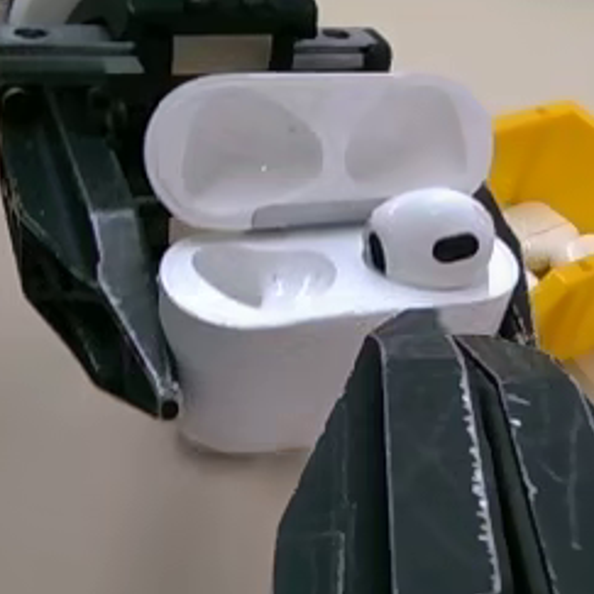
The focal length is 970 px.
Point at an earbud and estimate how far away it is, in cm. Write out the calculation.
Location: (429, 235)
Edge pixels: (367, 239), (492, 239)
Size in the image = 492 - 367 = 125 px
Real size: about 1.8 cm
Depth = focal length * real size / size in the image = 970 * 1.8 / 125 = 14.0 cm
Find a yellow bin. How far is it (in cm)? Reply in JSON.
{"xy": [558, 160], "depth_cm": 55.2}
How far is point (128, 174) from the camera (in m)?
0.165
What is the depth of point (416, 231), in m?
0.138
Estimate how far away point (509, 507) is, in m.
0.066
